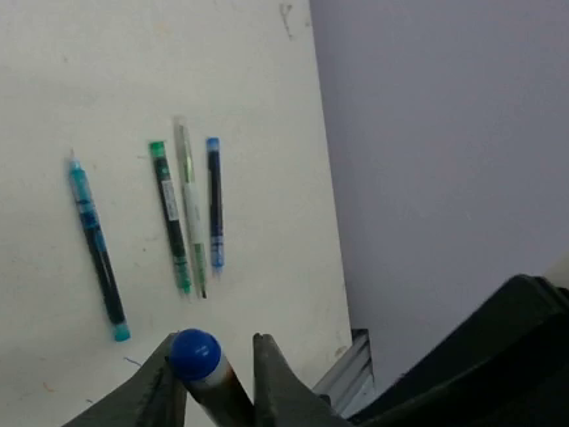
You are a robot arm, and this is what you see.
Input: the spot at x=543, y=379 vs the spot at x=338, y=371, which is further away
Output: Of the spot at x=543, y=379 and the spot at x=338, y=371, the one farther from the camera is the spot at x=338, y=371.
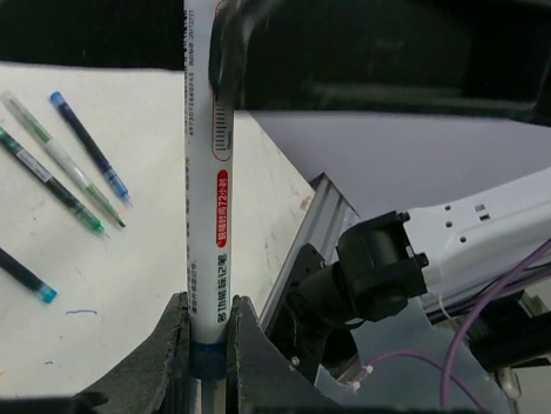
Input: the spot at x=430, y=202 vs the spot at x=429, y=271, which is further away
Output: Of the spot at x=430, y=202 and the spot at x=429, y=271, the one farther from the camera is the spot at x=430, y=202.
